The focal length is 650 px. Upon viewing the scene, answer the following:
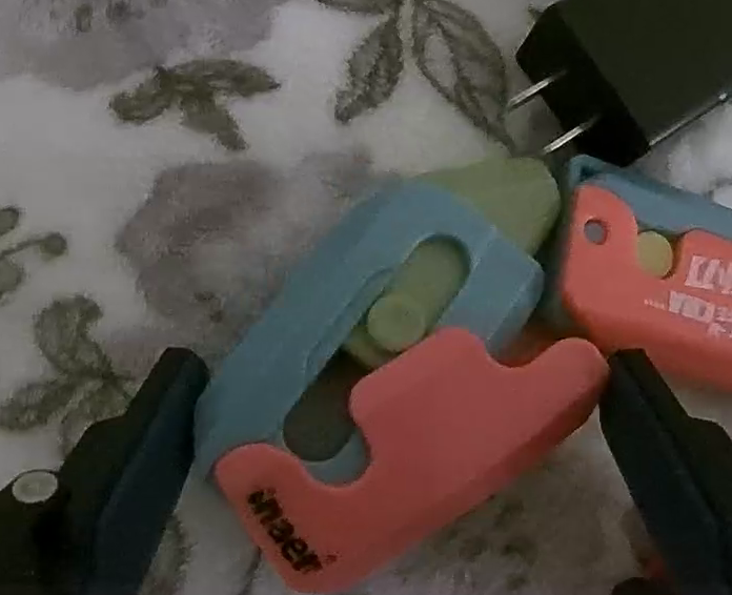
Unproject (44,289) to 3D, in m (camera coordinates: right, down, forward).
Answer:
(-0.068, 0.000, 0.125)

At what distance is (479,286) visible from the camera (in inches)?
4.62

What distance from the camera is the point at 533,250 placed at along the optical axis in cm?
12.3

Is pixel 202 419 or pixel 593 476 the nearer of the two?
pixel 202 419

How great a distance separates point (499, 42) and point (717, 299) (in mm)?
80

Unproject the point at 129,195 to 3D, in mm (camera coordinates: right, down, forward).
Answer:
(-50, -20, 131)

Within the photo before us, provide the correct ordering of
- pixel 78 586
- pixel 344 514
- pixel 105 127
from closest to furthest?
pixel 78 586
pixel 344 514
pixel 105 127

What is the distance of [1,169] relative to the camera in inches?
4.98

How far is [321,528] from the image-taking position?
0.11m

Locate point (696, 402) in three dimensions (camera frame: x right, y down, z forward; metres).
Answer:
(0.078, 0.028, 0.140)

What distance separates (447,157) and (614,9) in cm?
5.0

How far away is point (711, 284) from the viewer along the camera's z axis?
122 millimetres

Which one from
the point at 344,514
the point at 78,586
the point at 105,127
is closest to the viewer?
the point at 78,586

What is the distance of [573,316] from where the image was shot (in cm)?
11.8

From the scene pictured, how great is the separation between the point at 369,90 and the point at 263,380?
0.229 feet

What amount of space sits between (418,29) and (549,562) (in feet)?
0.42

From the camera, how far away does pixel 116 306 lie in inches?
5.02

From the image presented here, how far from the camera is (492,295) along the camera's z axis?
0.384ft

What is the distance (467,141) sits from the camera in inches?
5.60

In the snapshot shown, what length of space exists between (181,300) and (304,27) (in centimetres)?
6.8

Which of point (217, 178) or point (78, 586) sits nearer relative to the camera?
point (78, 586)

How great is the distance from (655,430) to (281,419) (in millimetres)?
62
